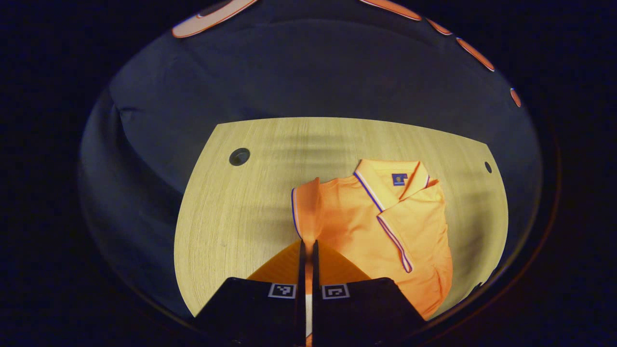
Question: what depth is point (223, 102) at
Answer: Roughly 31.3 cm from the viewpoint.

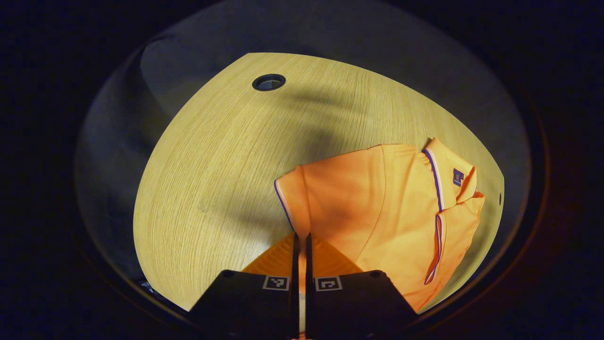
Question: what depth is point (183, 213) at
Answer: Roughly 14.2 cm from the viewpoint.

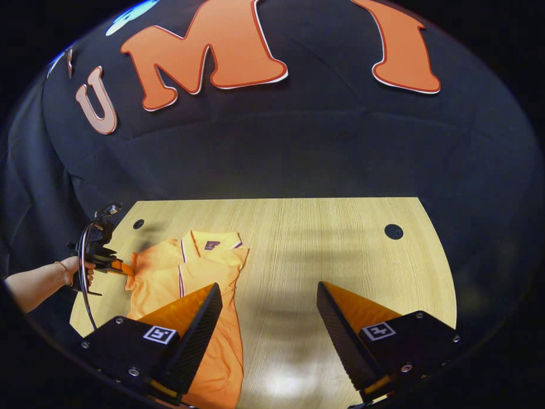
Question: what depth is point (345, 255) at
Answer: Roughly 41.5 cm from the viewpoint.

